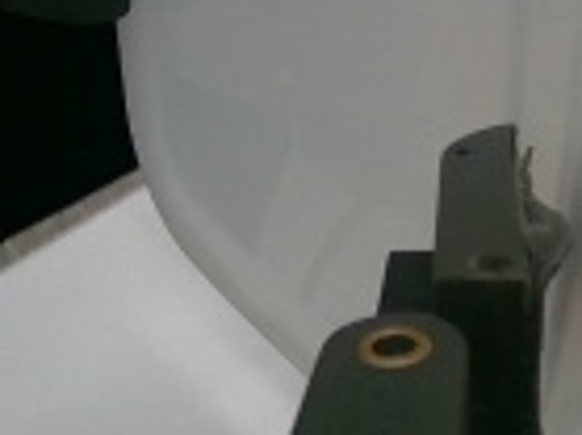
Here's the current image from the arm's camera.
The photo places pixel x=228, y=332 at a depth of 50 cm.
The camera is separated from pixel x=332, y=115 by 16 cm.
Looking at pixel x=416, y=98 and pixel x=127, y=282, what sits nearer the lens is pixel x=416, y=98.
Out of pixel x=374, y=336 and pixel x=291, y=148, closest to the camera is pixel x=374, y=336.
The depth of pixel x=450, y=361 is 7 cm.
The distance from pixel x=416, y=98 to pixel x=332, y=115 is 3 cm.
